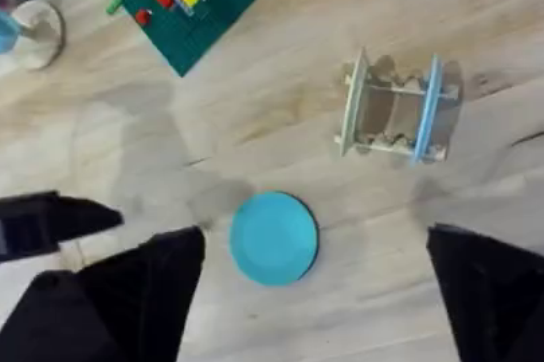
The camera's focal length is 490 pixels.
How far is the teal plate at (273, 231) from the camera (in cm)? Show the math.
Actual size ≈ 11.3 cm
Opposite edges: (274, 192), (274, 284)
Size in pixels = 284 - 192 = 92 px
Depth = focal length × actual size / size in pixels = 490 × 11.3 / 92 = 60.2 cm
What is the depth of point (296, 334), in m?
0.598
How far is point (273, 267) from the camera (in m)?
0.600
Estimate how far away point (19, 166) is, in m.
0.727
